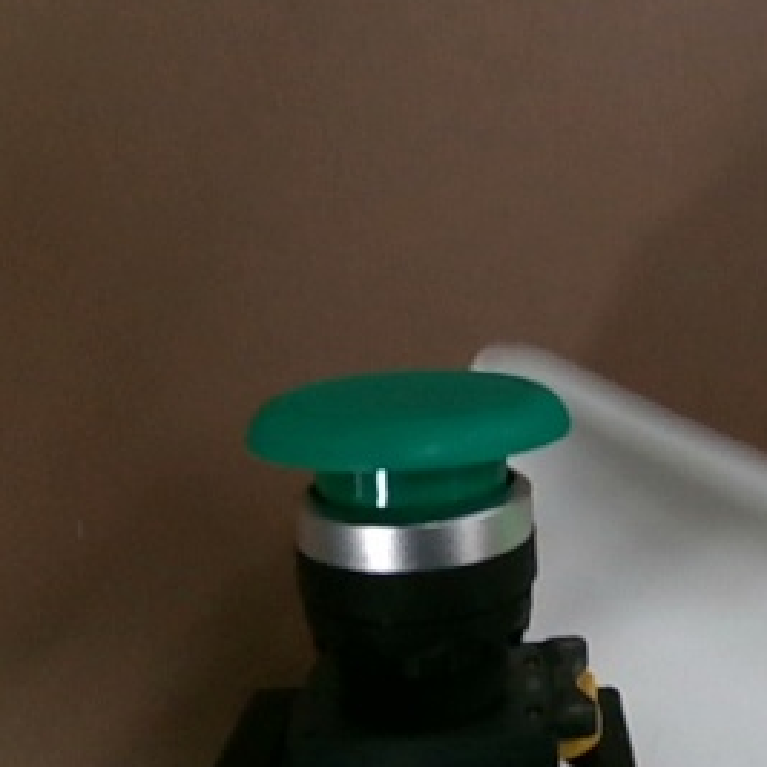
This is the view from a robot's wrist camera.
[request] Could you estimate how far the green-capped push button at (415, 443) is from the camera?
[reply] Roughly 5.0 inches
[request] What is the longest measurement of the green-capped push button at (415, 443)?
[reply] Roughly 1.3 inches
